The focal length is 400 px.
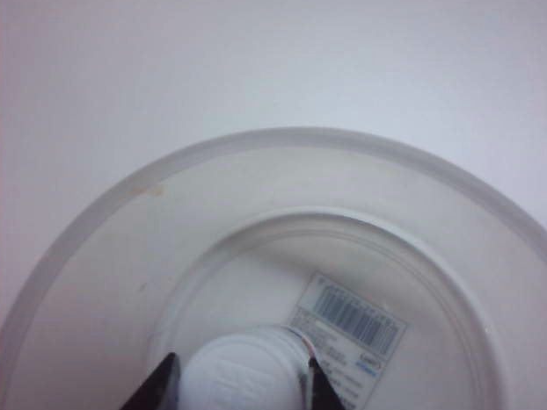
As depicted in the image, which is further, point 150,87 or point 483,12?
point 150,87

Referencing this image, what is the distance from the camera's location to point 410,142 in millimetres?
166

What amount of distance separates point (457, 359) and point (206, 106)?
149 millimetres

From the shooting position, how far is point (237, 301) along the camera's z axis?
0.165 m

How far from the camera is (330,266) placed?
0.160 m

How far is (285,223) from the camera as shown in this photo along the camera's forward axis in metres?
0.168

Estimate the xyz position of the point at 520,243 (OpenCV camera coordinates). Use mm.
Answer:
(92, 14, 149)

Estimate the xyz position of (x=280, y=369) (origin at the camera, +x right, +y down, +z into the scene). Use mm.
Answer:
(2, 39, 95)

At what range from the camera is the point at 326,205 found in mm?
166

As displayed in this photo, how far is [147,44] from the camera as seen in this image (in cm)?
20.5

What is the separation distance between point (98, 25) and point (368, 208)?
172 mm

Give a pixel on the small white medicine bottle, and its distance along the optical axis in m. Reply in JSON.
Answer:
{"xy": [247, 373], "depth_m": 0.095}

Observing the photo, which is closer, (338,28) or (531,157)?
(531,157)

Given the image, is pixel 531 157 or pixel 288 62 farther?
pixel 288 62

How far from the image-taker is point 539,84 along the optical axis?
0.526ft

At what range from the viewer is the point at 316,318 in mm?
157

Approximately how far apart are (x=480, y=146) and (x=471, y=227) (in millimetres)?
34

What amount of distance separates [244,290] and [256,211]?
33 millimetres
